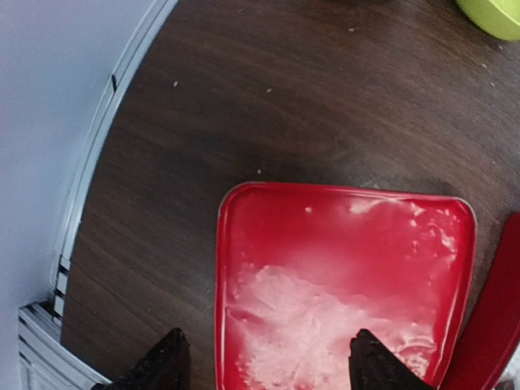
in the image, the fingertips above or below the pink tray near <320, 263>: below
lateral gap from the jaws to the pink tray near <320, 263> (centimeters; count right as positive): 3
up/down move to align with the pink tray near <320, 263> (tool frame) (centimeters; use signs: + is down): 3
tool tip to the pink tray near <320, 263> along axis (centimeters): 9
